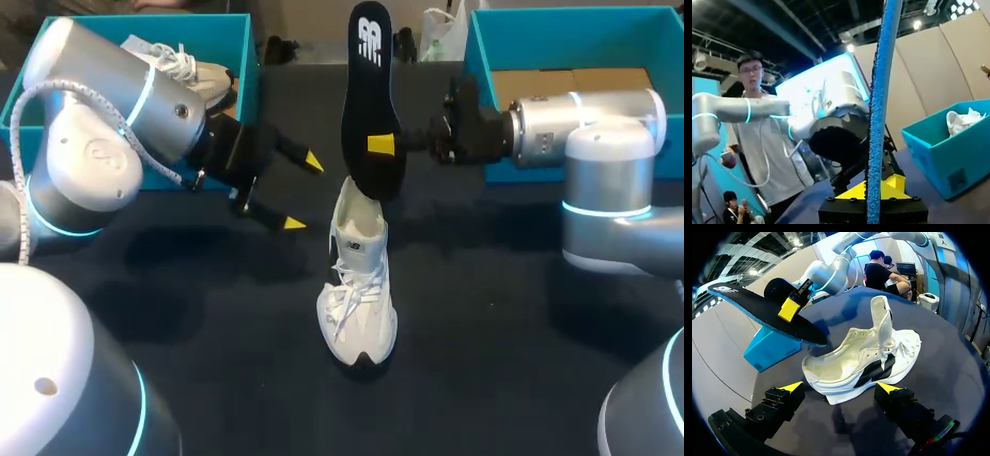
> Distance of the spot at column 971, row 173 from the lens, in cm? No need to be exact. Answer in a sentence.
The estimated depth of the spot at column 971, row 173 from the camera is 25 centimetres.
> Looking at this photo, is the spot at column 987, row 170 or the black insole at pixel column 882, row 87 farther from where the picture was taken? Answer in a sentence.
Ranking the spot at column 987, row 170 and the black insole at pixel column 882, row 87 by depth, the farther comes out as the spot at column 987, row 170.
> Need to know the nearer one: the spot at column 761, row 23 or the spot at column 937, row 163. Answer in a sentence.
Looking at the spot at column 761, row 23 and the spot at column 937, row 163, the camera sits closer to the spot at column 937, row 163.
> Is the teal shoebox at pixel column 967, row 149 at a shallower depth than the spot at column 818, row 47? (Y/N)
Y
